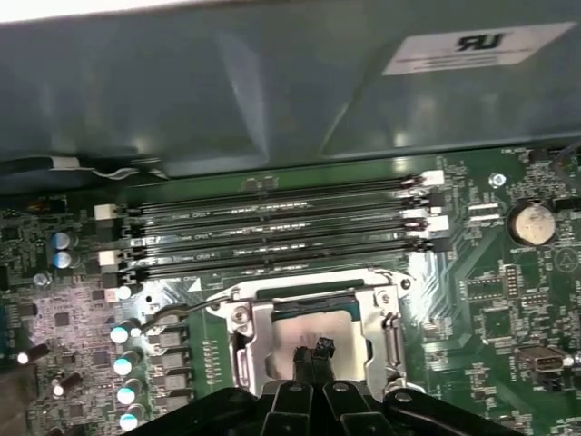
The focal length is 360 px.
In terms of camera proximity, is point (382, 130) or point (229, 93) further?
point (382, 130)

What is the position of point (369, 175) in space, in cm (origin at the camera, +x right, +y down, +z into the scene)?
(4.0, -2.3, 17.8)

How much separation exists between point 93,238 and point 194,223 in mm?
51

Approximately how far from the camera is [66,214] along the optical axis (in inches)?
6.92

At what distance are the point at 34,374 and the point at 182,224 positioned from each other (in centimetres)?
10.4

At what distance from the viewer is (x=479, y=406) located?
7.14 inches

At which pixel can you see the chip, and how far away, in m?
(343, 329), 0.172 m

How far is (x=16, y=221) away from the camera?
175mm

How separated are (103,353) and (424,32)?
189 mm

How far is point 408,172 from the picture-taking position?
0.18 metres

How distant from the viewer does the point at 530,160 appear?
182mm

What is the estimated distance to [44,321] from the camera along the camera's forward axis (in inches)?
6.90

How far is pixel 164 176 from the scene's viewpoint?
17.7 centimetres

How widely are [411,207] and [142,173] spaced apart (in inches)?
5.09

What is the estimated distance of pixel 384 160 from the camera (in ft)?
0.58

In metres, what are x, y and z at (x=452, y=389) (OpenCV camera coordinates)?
(0.083, 0.084, 0.181)

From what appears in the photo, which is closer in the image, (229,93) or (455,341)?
(229,93)

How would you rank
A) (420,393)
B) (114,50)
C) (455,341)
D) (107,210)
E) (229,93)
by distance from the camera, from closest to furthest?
1. (114,50)
2. (229,93)
3. (420,393)
4. (107,210)
5. (455,341)
